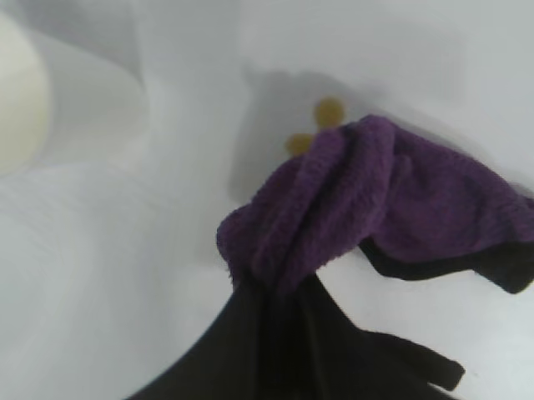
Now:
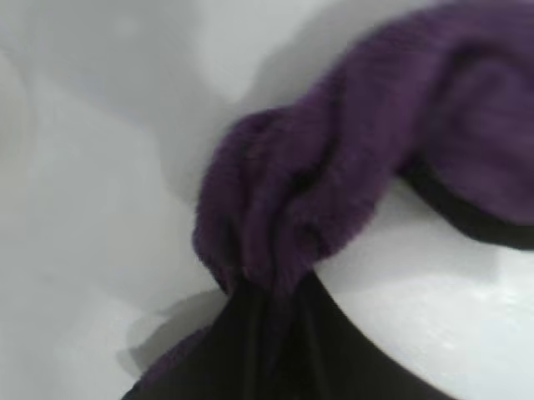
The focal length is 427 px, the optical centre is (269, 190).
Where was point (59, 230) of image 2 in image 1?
[151, 176]
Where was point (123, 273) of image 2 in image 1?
[187, 204]
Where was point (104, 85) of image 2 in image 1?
[182, 89]
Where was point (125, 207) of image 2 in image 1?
[190, 162]
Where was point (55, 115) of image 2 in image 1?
[153, 106]
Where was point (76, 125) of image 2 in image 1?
[165, 112]
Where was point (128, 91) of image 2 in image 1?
[195, 92]
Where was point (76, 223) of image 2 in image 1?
[161, 172]
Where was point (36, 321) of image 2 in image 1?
[133, 233]
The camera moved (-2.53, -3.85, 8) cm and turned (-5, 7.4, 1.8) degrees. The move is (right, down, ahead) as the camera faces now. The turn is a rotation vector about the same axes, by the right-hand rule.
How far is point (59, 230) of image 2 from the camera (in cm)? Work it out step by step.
In image 1: (151, 176)
Lens distortion: small
Without the rotation = (151, 176) rotated by (5, -7.4, -1.8) degrees = (87, 142)
Parallax in y = 142 - 230 = -88 px
Pixels from centre = 142 - 190 = -48 px
Depth = (focal length * move down - pixels from centre * move ahead) / parallax = (427 * (-3.85) - (-48) * 8) / (-88) = (-1643.95 - (-384)) / (-88) = -1259.95 / (-88) = 14.3 cm
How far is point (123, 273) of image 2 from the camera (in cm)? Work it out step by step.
In image 1: (187, 204)
Lens distortion: small
Without the rotation = (187, 204) rotated by (5, -7.4, -1.8) degrees = (128, 170)
Parallax in y = 170 - 273 = -103 px
Pixels from centre = 170 - 190 = -20 px
Depth = (focal length * move down - pixels from centre * move ahead) / parallax = (427 * (-3.85) - (-20) * 8) / (-103) = (-1643.95 - (-160)) / (-103) = -1483.95 / (-103) = 14.4 cm
